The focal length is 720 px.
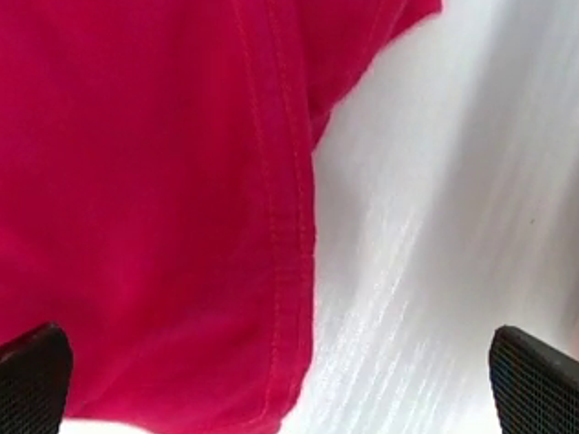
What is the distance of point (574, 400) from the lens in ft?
0.347

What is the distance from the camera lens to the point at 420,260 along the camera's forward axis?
0.217 meters

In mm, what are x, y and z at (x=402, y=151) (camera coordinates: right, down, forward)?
(32, -19, 208)

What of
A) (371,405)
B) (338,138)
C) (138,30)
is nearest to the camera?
(138,30)

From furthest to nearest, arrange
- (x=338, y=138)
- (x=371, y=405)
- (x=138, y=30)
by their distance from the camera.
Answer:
(x=371, y=405)
(x=338, y=138)
(x=138, y=30)

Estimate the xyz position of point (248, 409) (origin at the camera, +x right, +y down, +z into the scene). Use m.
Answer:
(-0.012, 0.054, 0.198)

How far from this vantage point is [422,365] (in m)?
0.225

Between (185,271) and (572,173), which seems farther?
(572,173)

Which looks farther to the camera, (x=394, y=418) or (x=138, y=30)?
(x=394, y=418)

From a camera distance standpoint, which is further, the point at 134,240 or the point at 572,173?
the point at 572,173

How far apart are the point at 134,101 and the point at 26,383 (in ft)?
0.259

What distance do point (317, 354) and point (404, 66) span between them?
3.46 inches

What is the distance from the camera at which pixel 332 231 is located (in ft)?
0.687

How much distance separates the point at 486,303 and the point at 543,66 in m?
0.073

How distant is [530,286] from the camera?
225 millimetres

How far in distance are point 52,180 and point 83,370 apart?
0.053 metres

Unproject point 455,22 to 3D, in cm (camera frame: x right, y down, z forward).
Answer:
(4.6, -5.4, 20.3)

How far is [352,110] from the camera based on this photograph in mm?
203

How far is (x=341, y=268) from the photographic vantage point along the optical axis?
0.212 m

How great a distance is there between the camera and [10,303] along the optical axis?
7.31 inches

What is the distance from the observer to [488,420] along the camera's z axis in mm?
234

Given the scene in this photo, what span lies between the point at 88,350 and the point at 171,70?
0.253ft

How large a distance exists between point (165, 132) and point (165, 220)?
0.022 meters
